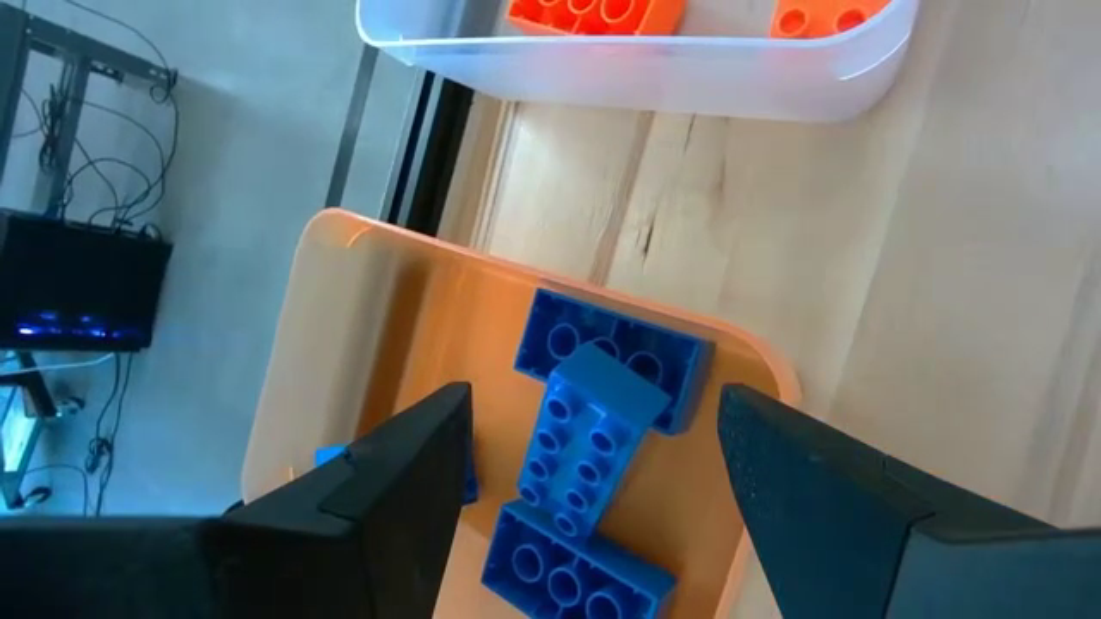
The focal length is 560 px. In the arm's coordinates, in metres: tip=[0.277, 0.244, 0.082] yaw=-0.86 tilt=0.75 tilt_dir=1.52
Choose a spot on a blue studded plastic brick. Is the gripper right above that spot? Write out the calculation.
Blue studded plastic brick: at (666, 355)
Going straight down, the gripper lands at: (743, 403)
Offset right in the picture ≈ -0.018 m
Offset up in the picture ≈ 0.016 m
Picture right, in the arm's axes = (cos(yaw), sin(yaw)) = (cos(-0.86), sin(-0.86)) = (0.652, -0.758)
Picture up, in the arm's axes = (-sin(yaw), cos(yaw)) = (0.758, 0.652)
Move = offset right · picture right + offset up · picture up = -0.018 · (0.652, -0.758) + 0.016 · (0.758, 0.652) = (0.000, 0.024) m
Target = tip + move = (0.277, 0.244) + (0.000, 0.024) = (0.277, 0.268) m
Length of the move = √(0.000² + 0.024²) = 0.024 m
Lined up (within 0.02 m)? 0.024 ≥ 0.02, so no
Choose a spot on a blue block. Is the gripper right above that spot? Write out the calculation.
Blue block: at (602, 406)
Going straight down, the gripper lands at: (743, 403)
Offset right in the picture ≈ -0.025 m
Offset up in the picture ≈ 0.000 m
Picture right, in the arm's axes = (cos(yaw), sin(yaw)) = (cos(-0.86), sin(-0.86)) = (0.652, -0.758)
Picture up, in the arm's axes = (-sin(yaw), cos(yaw)) = (0.758, 0.652)
Move = offset right · picture right + offset up · picture up = -0.025 · (0.652, -0.758) + 0.000 · (0.758, 0.652) = (-0.016, 0.019) m
Target = tip + move = (0.277, 0.244) + (-0.016, 0.019) = (0.261, 0.263) m
Length of the move = √((-0.016)² + 0.019²) = 0.025 m
Lined up (within 0.02 m)? 0.025 ≥ 0.02, so no
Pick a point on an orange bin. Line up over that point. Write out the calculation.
Orange bin: at (406, 306)
Going straight down, the gripper lands at: (743, 403)
Offset right in the picture ≈ -0.149 m
Offset up in the picture ≈ 0.045 m
Picture right, in the arm's axes = (cos(yaw), sin(yaw)) = (cos(-0.86), sin(-0.86)) = (0.652, -0.758)
Picture up, in the arm's axes = (-sin(yaw), cos(yaw)) = (0.758, 0.652)
Move = offset right · picture right + offset up · picture up = -0.149 · (0.652, -0.758) + 0.045 · (0.758, 0.652) = (-0.063, 0.142) m
Target = tip + move = (0.277, 0.244) + (-0.063, 0.142) = (0.214, 0.386) m
Length of the move = √((-0.063)² + 0.142²) = 0.155 m
Lined up before moving (within 0.02 m)? 0.155 ≥ 0.02, so no
